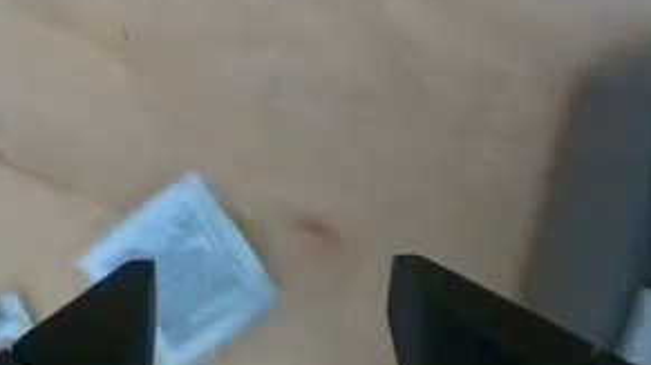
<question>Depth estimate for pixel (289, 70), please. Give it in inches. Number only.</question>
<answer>9</answer>
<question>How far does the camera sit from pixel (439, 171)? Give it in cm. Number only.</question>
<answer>23</answer>
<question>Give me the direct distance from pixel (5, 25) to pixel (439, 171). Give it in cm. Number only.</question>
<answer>15</answer>
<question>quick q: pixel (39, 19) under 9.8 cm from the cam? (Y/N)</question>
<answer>N.</answer>
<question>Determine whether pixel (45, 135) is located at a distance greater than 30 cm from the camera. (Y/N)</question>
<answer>N.</answer>
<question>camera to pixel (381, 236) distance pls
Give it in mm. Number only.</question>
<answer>238</answer>
